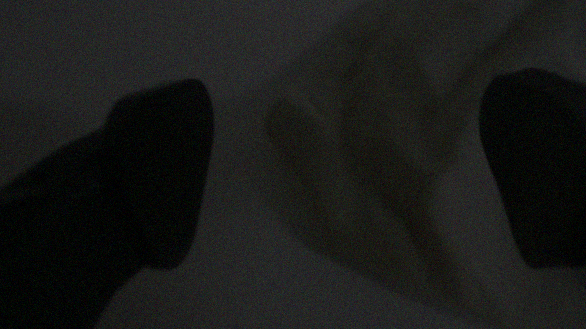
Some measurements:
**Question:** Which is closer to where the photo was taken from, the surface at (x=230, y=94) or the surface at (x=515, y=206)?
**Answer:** The surface at (x=515, y=206).

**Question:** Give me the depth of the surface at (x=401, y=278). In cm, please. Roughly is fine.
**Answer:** 16 cm.

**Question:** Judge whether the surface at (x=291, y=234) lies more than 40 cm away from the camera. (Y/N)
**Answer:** N.

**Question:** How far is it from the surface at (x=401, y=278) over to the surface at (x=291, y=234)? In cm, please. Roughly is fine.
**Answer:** 4 cm.

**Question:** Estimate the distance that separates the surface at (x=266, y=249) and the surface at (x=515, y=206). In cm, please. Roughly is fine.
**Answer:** 10 cm.

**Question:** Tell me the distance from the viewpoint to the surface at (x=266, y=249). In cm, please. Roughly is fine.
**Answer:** 16 cm.

